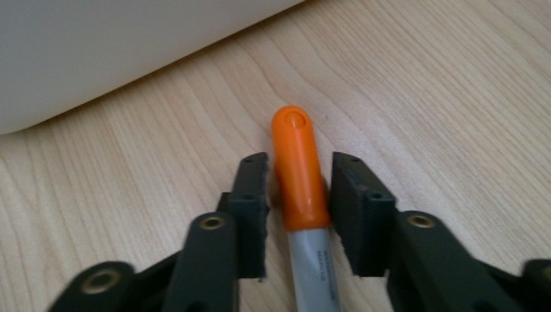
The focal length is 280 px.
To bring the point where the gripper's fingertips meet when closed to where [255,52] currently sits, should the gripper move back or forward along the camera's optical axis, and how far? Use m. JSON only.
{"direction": "forward", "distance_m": 0.019}

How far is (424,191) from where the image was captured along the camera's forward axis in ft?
0.37

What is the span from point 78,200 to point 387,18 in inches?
6.28

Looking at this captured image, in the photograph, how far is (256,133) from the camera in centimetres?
11.9

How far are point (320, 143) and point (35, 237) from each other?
117 millimetres

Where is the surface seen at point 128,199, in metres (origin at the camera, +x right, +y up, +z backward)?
(-0.058, -0.017, -0.111)

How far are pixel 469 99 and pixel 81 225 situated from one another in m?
0.17

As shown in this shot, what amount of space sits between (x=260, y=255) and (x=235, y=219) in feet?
0.04

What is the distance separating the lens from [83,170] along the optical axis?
4.52 inches

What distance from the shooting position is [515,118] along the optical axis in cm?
12.1

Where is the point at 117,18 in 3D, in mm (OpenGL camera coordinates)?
(-50, 43, -88)

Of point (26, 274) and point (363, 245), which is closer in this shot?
point (363, 245)

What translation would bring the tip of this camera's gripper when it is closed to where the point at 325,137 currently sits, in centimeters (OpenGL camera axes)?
(1.2, 1.4, -0.7)

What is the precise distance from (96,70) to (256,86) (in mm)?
61

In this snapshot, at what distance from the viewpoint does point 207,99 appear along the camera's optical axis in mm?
124

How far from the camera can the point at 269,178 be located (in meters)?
0.10

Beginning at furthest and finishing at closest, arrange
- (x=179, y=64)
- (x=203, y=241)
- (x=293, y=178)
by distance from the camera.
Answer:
(x=179, y=64)
(x=293, y=178)
(x=203, y=241)

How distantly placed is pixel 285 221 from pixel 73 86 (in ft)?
0.30

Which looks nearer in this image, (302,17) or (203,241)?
(203,241)

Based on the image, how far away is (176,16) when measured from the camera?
9.8 centimetres

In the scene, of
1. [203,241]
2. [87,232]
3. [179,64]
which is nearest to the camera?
[203,241]

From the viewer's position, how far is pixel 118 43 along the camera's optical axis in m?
0.10

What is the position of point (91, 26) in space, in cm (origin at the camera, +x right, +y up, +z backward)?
(-5.6, 4.0, -8.6)

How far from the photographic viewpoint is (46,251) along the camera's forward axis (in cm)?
10.6

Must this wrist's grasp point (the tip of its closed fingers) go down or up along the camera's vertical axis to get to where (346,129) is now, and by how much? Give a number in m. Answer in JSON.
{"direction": "up", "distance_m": 0.018}

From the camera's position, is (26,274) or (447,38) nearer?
(26,274)

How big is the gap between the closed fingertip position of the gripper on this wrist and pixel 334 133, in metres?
0.02
